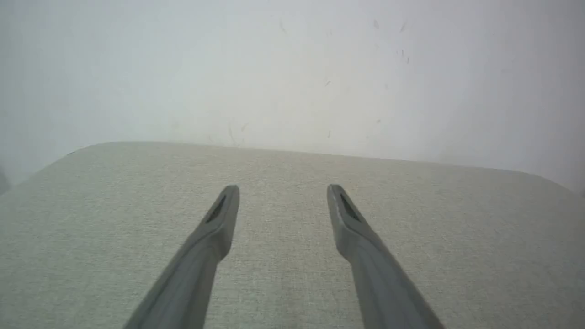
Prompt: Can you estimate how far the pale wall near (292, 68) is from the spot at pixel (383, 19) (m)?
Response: 0.216 metres or so.

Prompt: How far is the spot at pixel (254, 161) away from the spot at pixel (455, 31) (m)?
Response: Approximately 0.522 metres.

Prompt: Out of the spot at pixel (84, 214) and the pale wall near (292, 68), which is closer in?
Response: It looks like the spot at pixel (84, 214) is nearer.

